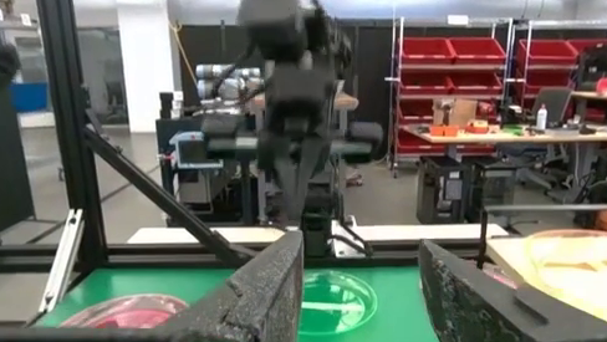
Prompt: Which one is closer up, the spot at (x=19, y=132) or the spot at (x=167, y=115)?
a) the spot at (x=19, y=132)
b) the spot at (x=167, y=115)
Response: b

Prompt: Given the spot at (x=185, y=248) and the spot at (x=250, y=173), return the one closer to the camera.
a) the spot at (x=250, y=173)
b) the spot at (x=185, y=248)
Response: b

Prompt: Hey, which is nearer the camera, the spot at (x=496, y=182) or the spot at (x=582, y=69)?
a) the spot at (x=582, y=69)
b) the spot at (x=496, y=182)
Response: b

Prompt: Give me the direct distance from the spot at (x=185, y=248) to the spot at (x=496, y=182).
a) 2.59 m
b) 1.29 m
c) 0.64 m
d) 0.32 m
Response: a

Prompt: Report the depth value at the spot at (x=485, y=50).
a) 11.55 m
b) 6.65 m
c) 2.21 m
d) 3.83 m
Response: d

Prompt: Quick check: how far is the spot at (x=250, y=173) from the spot at (x=485, y=50)?
a) 2.65 m
b) 1.82 m
Response: a

